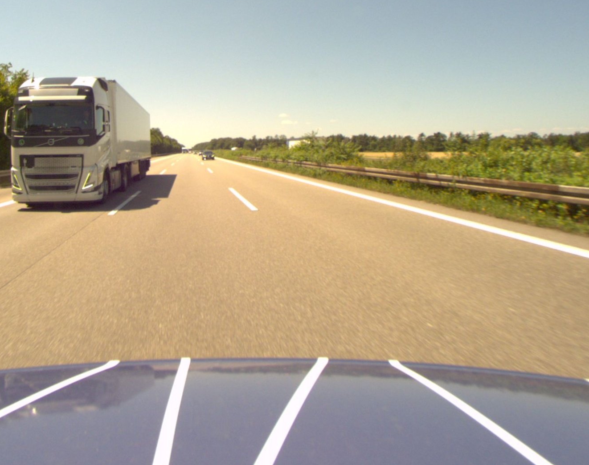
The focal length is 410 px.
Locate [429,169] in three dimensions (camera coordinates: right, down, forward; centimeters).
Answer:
(356, -187, 1273)

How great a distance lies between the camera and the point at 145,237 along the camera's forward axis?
24.5 feet

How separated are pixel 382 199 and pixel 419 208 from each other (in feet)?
5.94

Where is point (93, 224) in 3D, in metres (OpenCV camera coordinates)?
(-4.62, -0.10, 8.65)

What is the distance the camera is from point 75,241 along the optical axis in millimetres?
6994

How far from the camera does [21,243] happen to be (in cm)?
669

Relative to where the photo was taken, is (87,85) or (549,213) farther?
(87,85)

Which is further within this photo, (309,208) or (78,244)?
(309,208)

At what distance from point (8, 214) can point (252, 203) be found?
6972 millimetres

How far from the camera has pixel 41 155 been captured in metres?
9.36

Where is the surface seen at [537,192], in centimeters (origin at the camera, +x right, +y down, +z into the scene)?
(438, -88, 919)

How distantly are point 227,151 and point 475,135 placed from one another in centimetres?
6516

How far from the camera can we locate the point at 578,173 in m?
11.2

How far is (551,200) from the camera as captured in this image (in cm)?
902

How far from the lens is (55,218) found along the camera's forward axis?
935 cm

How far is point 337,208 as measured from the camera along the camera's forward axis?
11.4 m

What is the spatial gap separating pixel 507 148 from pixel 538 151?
125 centimetres

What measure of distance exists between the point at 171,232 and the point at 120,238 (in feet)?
3.33

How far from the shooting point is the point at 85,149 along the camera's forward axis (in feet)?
31.6

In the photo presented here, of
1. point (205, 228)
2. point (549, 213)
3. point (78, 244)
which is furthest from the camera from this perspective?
point (549, 213)

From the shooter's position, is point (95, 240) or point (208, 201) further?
point (208, 201)

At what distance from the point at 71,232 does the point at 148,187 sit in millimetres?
9789

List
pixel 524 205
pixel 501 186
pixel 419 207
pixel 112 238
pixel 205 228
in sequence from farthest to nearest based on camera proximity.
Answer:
pixel 419 207 → pixel 501 186 → pixel 524 205 → pixel 205 228 → pixel 112 238
